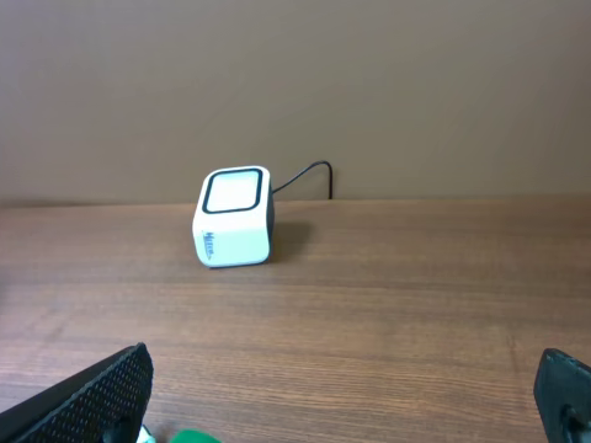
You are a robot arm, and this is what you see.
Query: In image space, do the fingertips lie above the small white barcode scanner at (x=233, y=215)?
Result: No.
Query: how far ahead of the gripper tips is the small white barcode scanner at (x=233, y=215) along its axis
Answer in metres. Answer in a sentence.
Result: The along-axis distance from the fingertips to the small white barcode scanner at (x=233, y=215) works out to 0.359m.
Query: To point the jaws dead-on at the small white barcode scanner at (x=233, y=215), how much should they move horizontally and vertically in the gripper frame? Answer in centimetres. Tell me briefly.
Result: Shift 13.3cm to the left and 12.0cm down.
